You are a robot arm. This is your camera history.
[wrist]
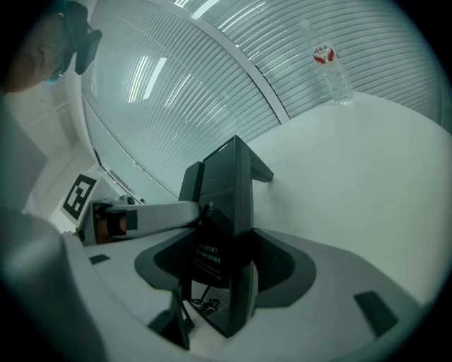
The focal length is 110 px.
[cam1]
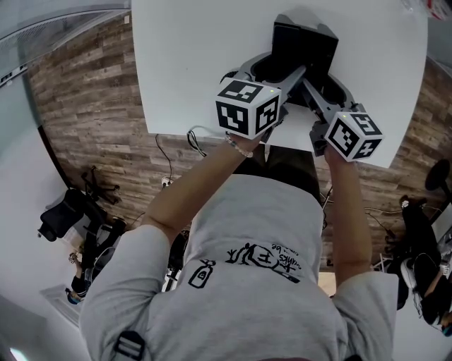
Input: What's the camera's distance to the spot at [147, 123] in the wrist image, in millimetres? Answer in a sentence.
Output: I'd say 523 mm.
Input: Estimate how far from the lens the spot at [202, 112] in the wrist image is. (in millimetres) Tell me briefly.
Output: Somewhere near 417 mm.
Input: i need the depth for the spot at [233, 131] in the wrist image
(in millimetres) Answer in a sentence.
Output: The camera is 444 mm from the spot at [233, 131] in the wrist image.
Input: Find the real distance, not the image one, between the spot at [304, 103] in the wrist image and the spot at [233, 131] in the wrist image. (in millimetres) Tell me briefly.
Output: About 296 mm, straight-line.
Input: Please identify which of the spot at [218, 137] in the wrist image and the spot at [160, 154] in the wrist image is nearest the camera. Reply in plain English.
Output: The spot at [218, 137] in the wrist image, by the look of it.
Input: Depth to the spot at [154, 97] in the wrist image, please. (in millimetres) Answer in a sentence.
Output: It's 401 mm away.
